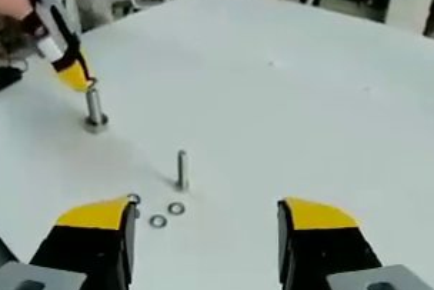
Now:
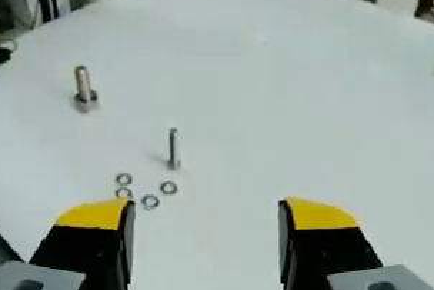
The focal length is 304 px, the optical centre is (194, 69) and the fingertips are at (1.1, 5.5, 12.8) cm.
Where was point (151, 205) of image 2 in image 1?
[159, 225]
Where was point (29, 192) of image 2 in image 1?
[37, 208]
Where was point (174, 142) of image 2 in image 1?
[183, 163]
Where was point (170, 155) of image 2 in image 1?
[178, 176]
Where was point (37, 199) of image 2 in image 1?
[45, 215]
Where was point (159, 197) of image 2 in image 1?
[166, 217]
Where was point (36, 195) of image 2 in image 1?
[44, 211]
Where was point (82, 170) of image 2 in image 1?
[89, 189]
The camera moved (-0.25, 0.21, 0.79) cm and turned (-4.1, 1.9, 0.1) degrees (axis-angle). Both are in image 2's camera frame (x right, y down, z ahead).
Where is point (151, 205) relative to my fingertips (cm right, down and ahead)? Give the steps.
In image 1: (159, 225)
Lens distortion: too large to triangulate
Depth by eye ≈ 29.3 cm
Right of the camera ≈ -4.5 cm
Down from the camera ≈ 14.3 cm
From the fingertips = (right, down, depth) - fingertips = (-4.5, 14.3, 29.3) - (1.1, 5.5, 12.8) = (-5.6, 8.8, 16.5) cm
If I closed now, would that point be between the fingertips? no
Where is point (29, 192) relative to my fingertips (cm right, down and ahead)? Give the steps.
In image 1: (37, 208)
Lens distortion: too large to triangulate
Depth by eye ≈ 28.8 cm
Right of the camera ≈ -18.9 cm
Down from the camera ≈ 14.0 cm
From the fingertips = (right, down, depth) - fingertips = (-18.9, 14.0, 28.8) - (1.1, 5.5, 12.8) = (-20.0, 8.5, 16.0) cm
If I closed now, would that point be between the fingertips? no
